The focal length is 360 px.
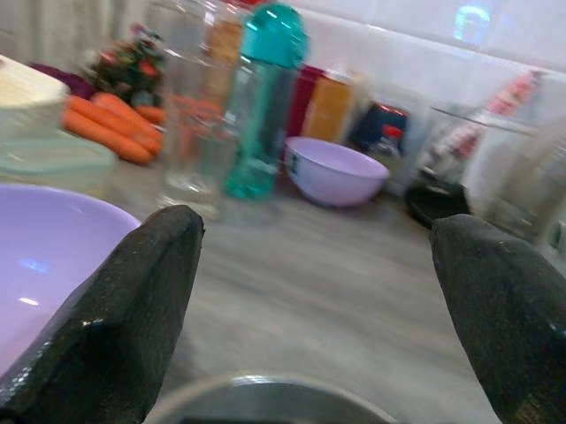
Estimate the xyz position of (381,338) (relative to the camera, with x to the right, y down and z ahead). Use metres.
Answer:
(0.070, 0.093, 0.253)

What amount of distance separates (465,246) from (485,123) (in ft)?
1.551

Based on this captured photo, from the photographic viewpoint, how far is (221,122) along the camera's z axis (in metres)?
0.305

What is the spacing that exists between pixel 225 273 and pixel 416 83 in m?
0.460

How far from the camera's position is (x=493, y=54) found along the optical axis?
1.704ft

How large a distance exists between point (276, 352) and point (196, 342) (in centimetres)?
4.8

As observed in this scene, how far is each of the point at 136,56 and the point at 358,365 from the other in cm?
55.1

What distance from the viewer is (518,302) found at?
6.3cm

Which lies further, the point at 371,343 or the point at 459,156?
the point at 459,156

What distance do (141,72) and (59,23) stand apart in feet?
1.305

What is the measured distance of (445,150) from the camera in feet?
1.679

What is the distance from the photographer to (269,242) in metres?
0.335

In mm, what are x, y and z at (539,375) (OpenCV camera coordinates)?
(43, 28, 60)

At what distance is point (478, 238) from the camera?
0.258ft

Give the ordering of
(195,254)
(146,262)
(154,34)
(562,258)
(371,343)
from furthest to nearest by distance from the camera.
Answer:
1. (154,34)
2. (562,258)
3. (371,343)
4. (195,254)
5. (146,262)

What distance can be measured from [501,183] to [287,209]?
0.303 meters

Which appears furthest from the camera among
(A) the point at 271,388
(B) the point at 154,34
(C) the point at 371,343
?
(B) the point at 154,34

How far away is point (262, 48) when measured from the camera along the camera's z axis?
36.0 centimetres

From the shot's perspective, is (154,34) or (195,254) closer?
(195,254)

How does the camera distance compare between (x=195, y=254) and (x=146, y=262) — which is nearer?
(x=146, y=262)

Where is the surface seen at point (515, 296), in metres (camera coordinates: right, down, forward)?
(0.042, 0.016, 0.064)

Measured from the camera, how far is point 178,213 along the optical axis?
0.292 feet

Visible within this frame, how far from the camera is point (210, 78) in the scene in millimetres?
288
